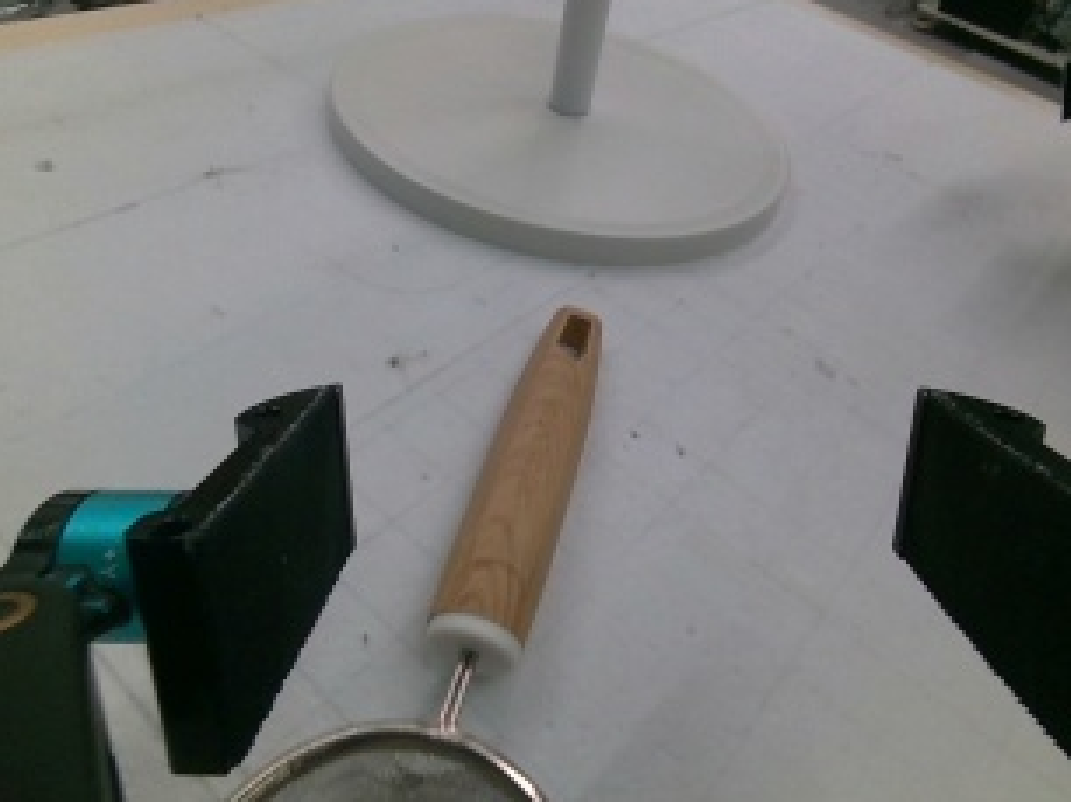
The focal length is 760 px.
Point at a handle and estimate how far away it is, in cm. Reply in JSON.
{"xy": [484, 614], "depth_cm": 15.8}
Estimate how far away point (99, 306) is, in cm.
22.6
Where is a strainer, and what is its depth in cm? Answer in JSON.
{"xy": [390, 768], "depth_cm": 14.8}
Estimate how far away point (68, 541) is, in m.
0.071
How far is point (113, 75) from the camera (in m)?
0.321
